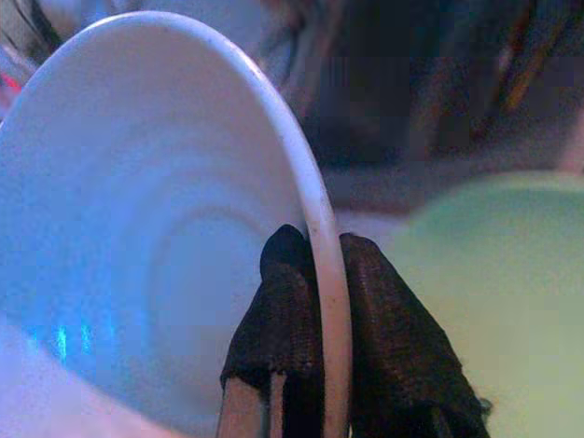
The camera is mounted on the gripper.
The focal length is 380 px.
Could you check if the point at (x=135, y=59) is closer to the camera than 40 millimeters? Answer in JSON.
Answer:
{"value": false}
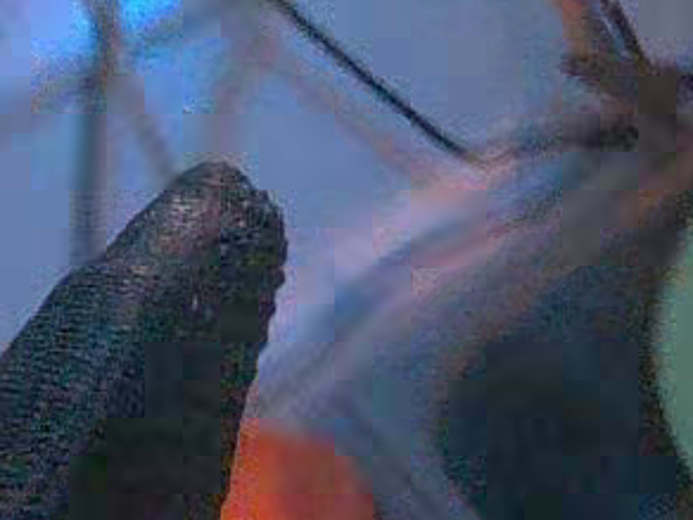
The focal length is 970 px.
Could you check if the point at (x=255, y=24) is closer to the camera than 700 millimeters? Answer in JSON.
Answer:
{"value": true}
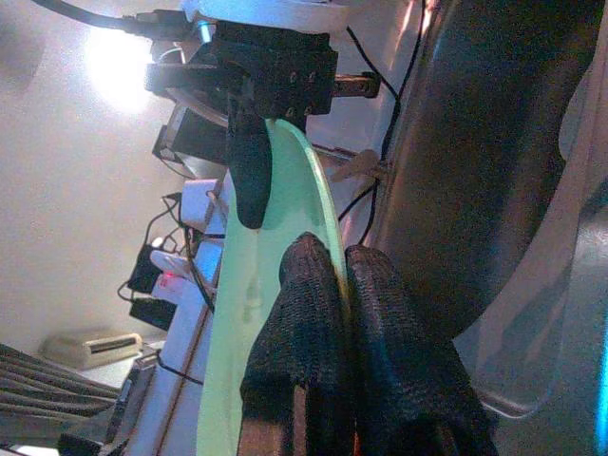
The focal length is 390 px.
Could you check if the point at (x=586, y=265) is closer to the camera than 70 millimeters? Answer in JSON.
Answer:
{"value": false}
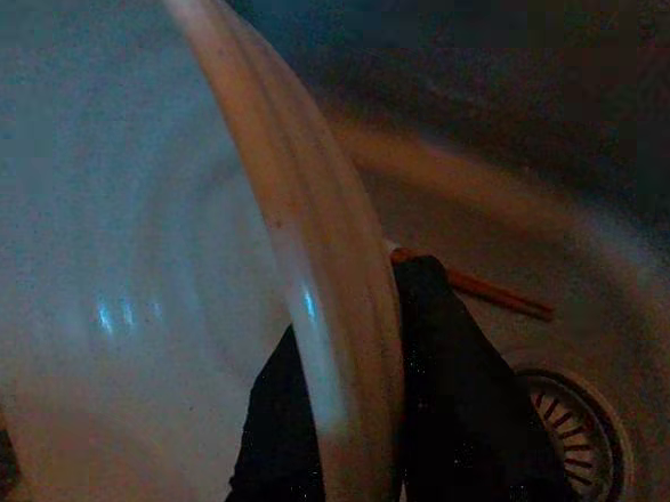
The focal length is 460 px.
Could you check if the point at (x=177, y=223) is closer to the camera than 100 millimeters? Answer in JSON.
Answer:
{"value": false}
